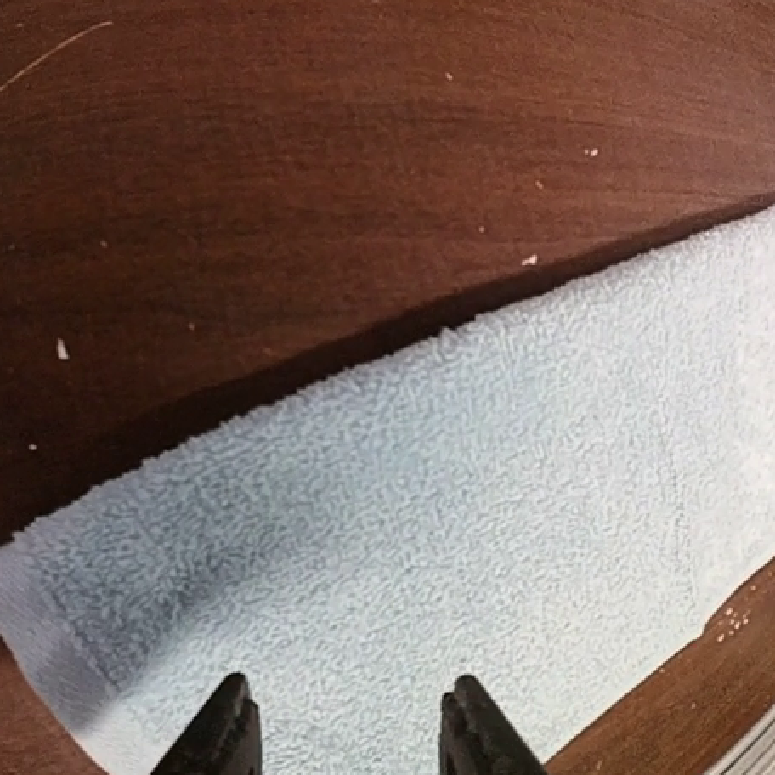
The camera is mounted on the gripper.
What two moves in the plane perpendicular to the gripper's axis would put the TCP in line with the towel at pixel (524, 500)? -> Right by 4.8 centimeters, then up by 0.1 centimeters.
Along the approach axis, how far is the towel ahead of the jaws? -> 6.3 centimeters.
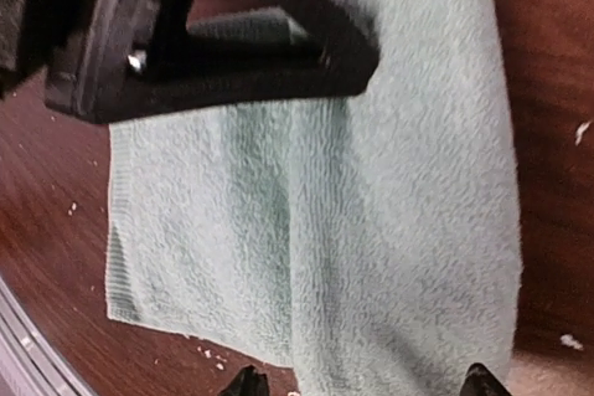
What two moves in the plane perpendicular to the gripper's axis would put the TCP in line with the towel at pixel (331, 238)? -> Left by 0.9 centimeters, then up by 1.7 centimeters.
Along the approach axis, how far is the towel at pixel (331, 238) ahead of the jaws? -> 4.0 centimeters.
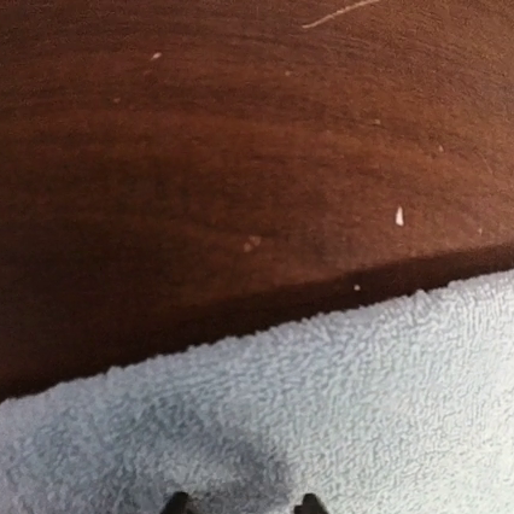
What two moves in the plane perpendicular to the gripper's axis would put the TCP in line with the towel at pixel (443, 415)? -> Right by 5.6 centimeters, then up by 1.6 centimeters.
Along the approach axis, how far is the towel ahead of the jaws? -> 1.7 centimeters.
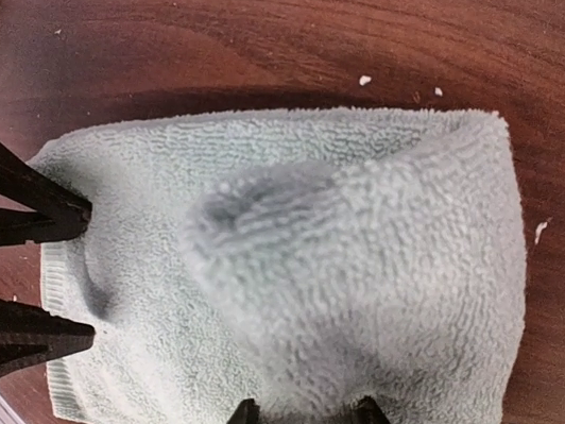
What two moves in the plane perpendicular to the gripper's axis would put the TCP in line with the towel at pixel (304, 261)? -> Left by 0.1 centimeters, then up by 5.1 centimeters.
